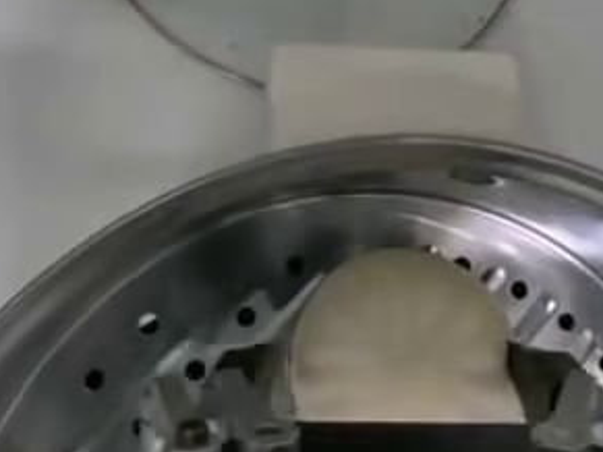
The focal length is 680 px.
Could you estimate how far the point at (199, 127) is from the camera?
Around 15.4 inches

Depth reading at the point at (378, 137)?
Around 8.4 inches

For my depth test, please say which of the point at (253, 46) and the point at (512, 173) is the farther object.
The point at (253, 46)

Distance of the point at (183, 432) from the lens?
Around 6.1 inches

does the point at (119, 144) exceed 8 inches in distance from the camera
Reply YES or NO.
YES

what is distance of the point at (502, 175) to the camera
Around 7.4 inches

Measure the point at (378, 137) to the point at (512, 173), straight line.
Around 1.8 inches

